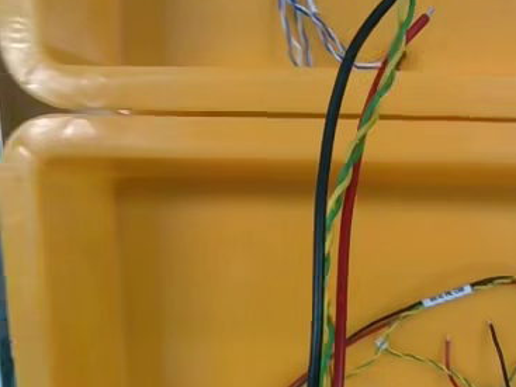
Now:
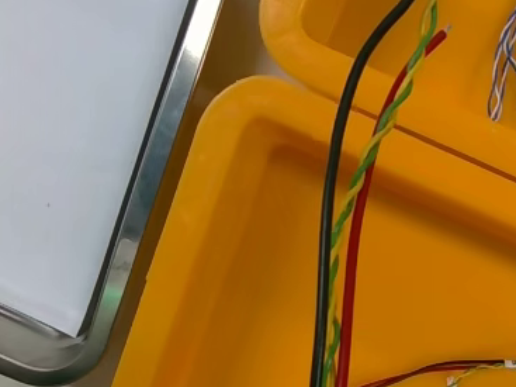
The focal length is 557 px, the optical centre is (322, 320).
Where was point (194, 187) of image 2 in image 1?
[18, 251]
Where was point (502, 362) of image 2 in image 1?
[421, 303]
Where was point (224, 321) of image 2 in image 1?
[140, 369]
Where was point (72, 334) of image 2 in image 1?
out of view
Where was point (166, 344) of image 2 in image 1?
out of view
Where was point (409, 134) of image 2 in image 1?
[196, 115]
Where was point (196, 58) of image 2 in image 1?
out of view
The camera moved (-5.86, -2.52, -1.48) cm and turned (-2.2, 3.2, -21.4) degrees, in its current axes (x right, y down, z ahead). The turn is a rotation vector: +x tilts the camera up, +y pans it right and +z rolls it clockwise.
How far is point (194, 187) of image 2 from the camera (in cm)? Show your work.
Match in image 1: (18, 251)
Lens distortion: small
Corrected for the turn = (18, 251) rotated by (2.2, -3.2, 21.4) degrees = (27, 110)
Parallax in x = 27 − 194 = -167 px
Pixels from centre = 27 − 322 = -295 px
Depth = (focal length × move right − pixels from centre × move ahead) / parallax = (557 × (-5.86) − (-295) × (-1.48)) / (-167) = (-3264.02 − 436.6) / (-167) = -3700.62 / (-167) = 22.2 cm
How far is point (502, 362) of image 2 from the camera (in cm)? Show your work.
Match in image 1: (421, 303)
Lens distortion: small
Corrected for the turn = (421, 303) rotated by (2.2, -3.2, 21.4) degrees = (393, 314)
Parallax in x = 393 − 502 = -109 px
Pixels from centre = 393 − 322 = 71 px
Depth = (focal length × move right − pixels from centre × move ahead) / parallax = (557 × (-5.86) − 71 × (-1.48)) / (-109) = (-3264.02 − (-105.08)) / (-109) = -3158.94 / (-109) = 29.0 cm
